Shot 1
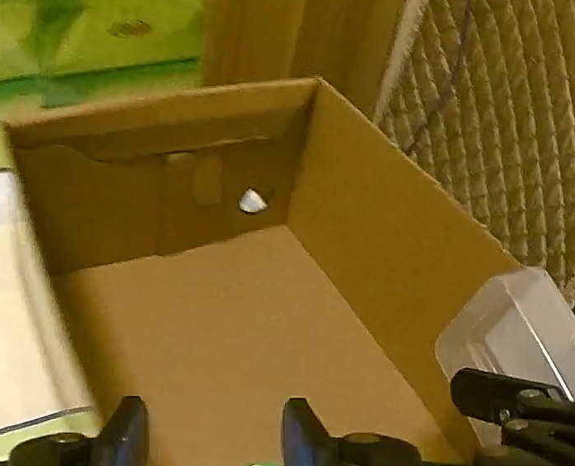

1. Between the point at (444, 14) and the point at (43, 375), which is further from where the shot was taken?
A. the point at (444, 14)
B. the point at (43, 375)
A.
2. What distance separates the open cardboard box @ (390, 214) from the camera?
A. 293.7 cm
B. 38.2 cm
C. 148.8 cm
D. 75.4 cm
B.
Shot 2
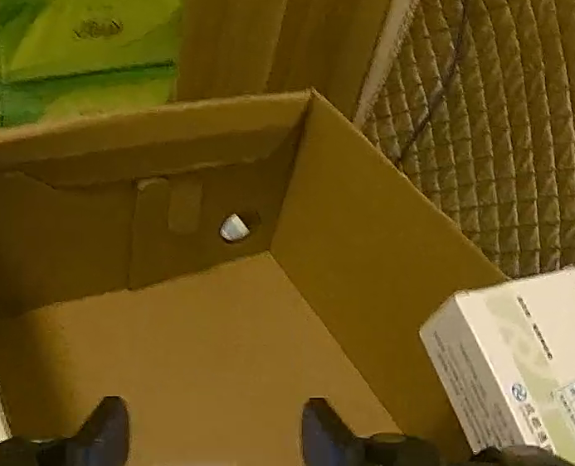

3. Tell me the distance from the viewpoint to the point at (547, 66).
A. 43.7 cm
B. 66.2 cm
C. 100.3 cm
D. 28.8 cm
B.
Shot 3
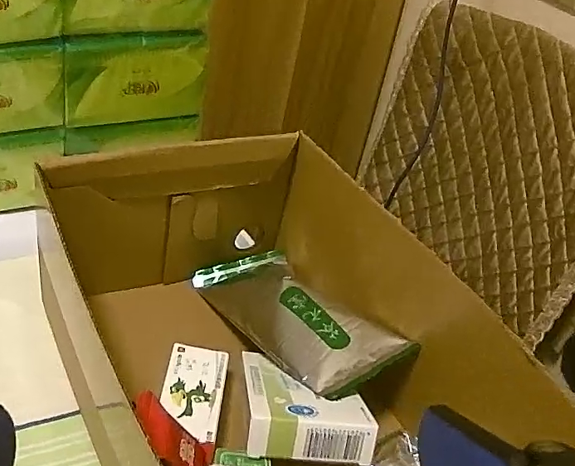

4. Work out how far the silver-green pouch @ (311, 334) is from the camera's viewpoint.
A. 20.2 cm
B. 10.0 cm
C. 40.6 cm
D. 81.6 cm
C.
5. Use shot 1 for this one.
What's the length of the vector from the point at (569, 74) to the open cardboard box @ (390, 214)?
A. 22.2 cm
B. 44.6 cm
B.
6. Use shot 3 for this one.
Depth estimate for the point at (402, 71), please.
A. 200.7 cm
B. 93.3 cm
B.
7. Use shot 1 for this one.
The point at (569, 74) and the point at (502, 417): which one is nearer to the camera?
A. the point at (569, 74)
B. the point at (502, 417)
B.
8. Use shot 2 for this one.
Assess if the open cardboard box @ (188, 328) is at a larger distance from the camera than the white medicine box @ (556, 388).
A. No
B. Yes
B.
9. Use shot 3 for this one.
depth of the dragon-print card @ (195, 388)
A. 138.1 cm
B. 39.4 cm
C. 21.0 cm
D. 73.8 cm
B.
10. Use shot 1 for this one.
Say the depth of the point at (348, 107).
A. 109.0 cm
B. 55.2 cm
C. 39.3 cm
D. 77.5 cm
C.
